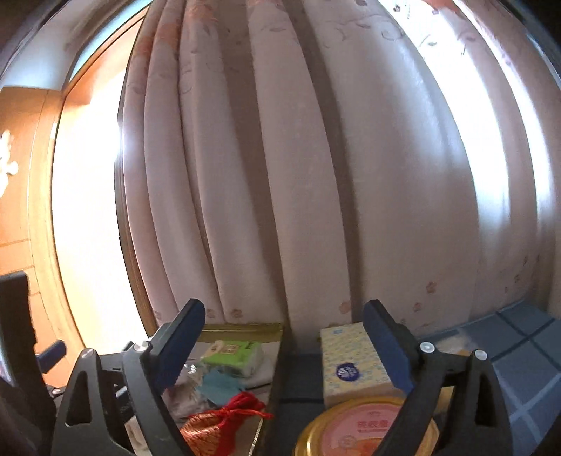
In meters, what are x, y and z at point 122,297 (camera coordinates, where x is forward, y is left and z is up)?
(0.433, 0.416, -0.147)

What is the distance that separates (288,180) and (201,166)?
11.2cm

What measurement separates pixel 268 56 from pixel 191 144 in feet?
0.571

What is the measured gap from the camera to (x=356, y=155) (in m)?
0.248

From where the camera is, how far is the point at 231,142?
257mm

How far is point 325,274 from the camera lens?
27.4cm

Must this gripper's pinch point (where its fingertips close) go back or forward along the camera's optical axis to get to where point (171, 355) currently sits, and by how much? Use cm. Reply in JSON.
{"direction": "back", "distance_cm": 6.0}

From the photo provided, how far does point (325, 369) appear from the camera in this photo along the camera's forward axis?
197 millimetres

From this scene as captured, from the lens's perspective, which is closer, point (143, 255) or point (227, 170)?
point (227, 170)

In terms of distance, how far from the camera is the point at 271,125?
243 mm

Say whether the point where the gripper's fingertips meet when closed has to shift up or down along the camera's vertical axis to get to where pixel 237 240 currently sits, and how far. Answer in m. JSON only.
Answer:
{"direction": "up", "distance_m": 0.037}

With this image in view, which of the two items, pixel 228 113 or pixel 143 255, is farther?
pixel 143 255

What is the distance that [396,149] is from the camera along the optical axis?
227 mm

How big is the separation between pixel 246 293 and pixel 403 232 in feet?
0.763

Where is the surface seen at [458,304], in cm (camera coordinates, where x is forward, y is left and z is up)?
(24.8, -28.0, -10.1)

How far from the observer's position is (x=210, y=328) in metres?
0.336

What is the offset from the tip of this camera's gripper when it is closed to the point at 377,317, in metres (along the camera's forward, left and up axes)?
(-0.040, -0.043, 0.001)

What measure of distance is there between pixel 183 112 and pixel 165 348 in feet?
1.122

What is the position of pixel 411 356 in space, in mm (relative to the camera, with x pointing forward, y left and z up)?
(61, -47, -43)

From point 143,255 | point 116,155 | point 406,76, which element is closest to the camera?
point 406,76

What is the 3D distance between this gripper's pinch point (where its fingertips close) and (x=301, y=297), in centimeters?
16.6

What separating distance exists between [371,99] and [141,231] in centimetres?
38.6

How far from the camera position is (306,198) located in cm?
25.3

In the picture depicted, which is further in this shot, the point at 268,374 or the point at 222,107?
the point at 222,107

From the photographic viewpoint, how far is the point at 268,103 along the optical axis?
0.237 m

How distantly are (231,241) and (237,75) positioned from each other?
9.77 inches

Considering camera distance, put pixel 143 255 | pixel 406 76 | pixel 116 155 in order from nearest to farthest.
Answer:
pixel 406 76, pixel 143 255, pixel 116 155
